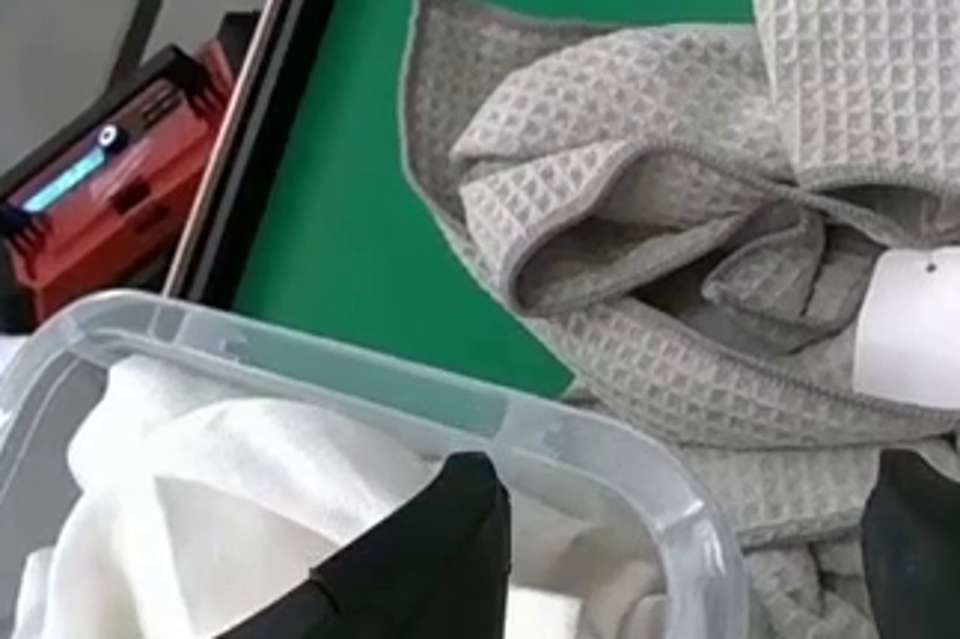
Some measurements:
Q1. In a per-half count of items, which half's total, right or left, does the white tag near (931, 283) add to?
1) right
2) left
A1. 1) right

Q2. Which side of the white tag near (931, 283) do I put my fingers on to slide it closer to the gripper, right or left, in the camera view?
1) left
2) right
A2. 2) right

